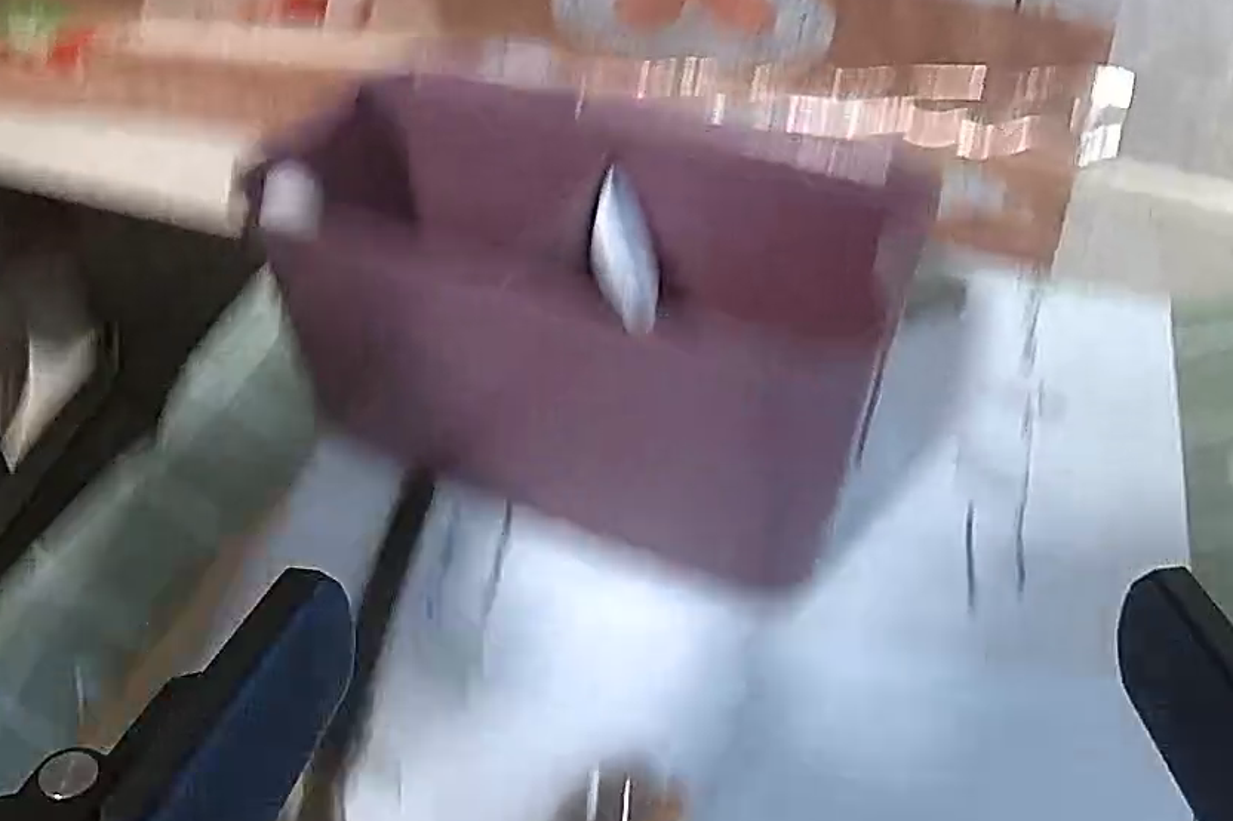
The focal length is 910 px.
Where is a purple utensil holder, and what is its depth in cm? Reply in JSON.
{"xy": [457, 328], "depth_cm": 22.3}
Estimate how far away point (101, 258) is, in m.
0.359
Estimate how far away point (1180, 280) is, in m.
0.353
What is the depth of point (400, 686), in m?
0.232
